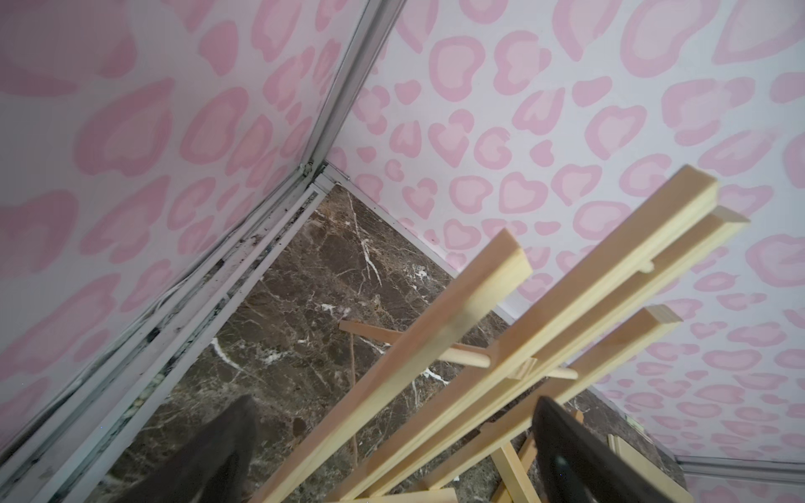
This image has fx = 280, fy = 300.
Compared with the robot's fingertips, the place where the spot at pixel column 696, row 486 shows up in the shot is lower.
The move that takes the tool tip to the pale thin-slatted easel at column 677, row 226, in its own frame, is 102 millimeters to the right, 50 millimeters up and 31 millimeters forward.
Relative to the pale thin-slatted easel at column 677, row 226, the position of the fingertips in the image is lower.
